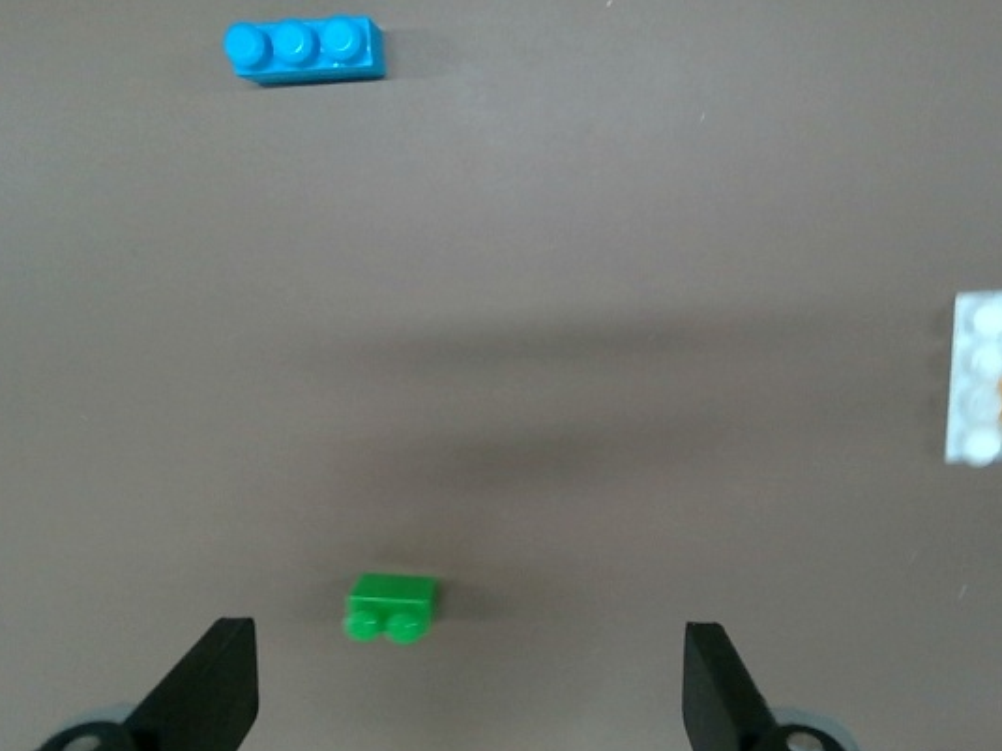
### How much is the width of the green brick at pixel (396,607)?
My estimate is 7.0 centimeters.

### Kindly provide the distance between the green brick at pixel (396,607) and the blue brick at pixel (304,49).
Close to 40.8 centimeters.

